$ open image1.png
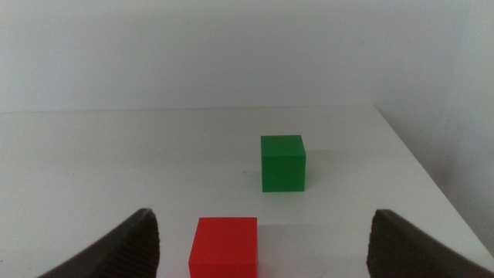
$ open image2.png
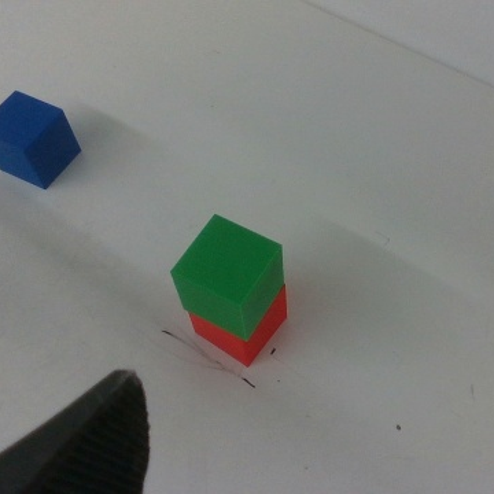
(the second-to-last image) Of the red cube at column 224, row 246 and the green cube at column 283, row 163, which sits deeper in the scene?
green cube
